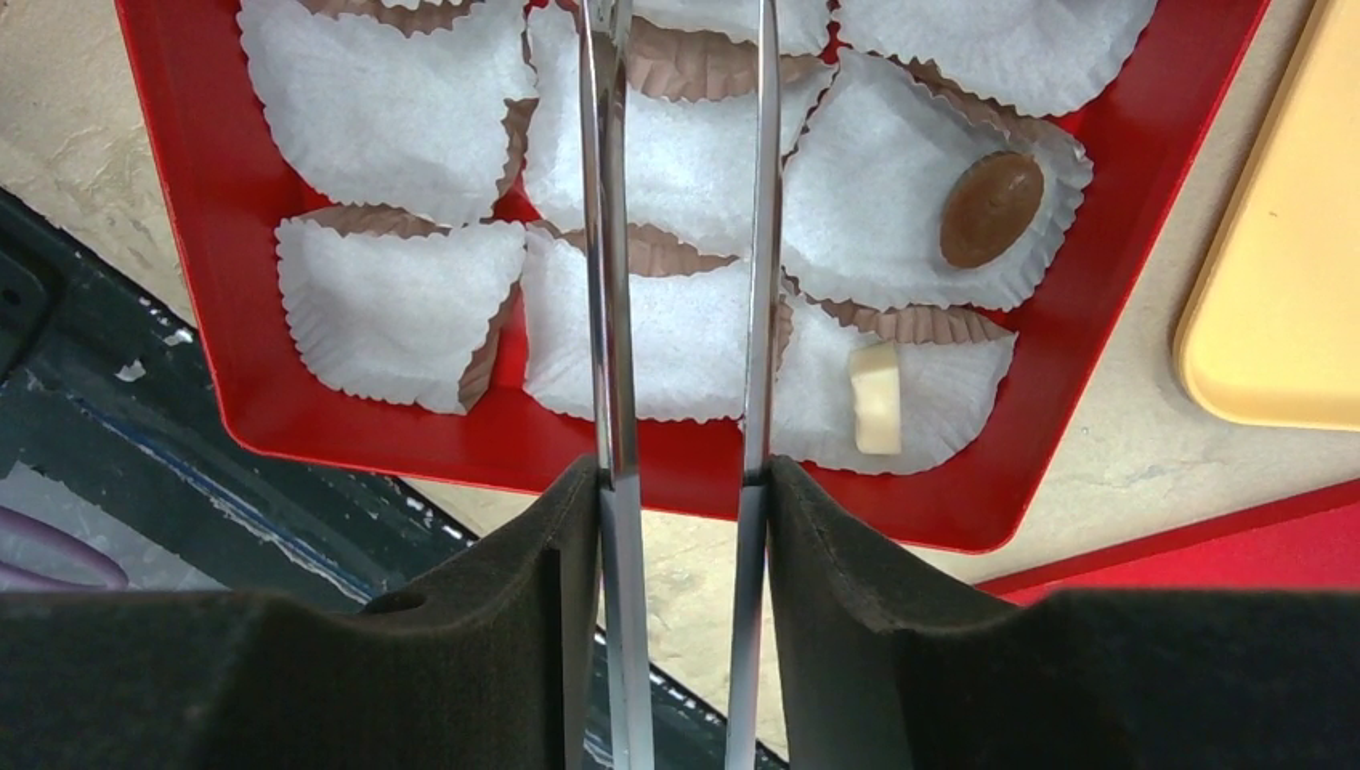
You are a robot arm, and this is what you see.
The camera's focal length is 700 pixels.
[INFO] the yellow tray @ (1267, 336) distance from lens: 23.9 cm
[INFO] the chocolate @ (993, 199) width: 2.5 cm
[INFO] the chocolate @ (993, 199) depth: 20.5 cm
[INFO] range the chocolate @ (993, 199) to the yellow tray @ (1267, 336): 12.1 cm
